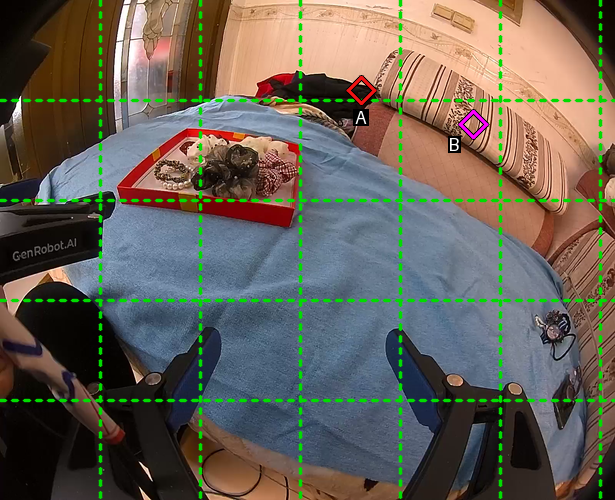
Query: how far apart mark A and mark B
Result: 0.429m.
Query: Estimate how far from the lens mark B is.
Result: 0.445m.
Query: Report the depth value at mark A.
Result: 0.678m.
